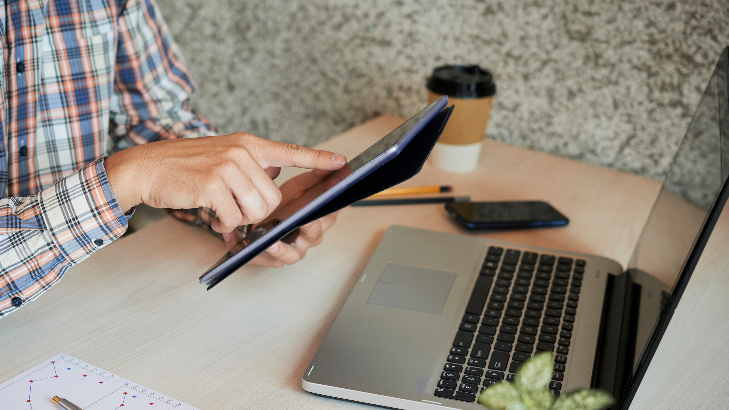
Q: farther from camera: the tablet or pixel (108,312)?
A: pixel (108,312)
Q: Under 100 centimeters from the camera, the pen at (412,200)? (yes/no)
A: yes
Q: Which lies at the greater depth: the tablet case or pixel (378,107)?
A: pixel (378,107)
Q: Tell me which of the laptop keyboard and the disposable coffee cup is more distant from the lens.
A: disposable coffee cup
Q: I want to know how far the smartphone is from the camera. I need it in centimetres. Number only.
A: 77.6
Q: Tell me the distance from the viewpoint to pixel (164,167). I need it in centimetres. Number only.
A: 57.4
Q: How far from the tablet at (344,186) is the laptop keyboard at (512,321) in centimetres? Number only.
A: 19.9
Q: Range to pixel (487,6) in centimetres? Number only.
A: 93.5
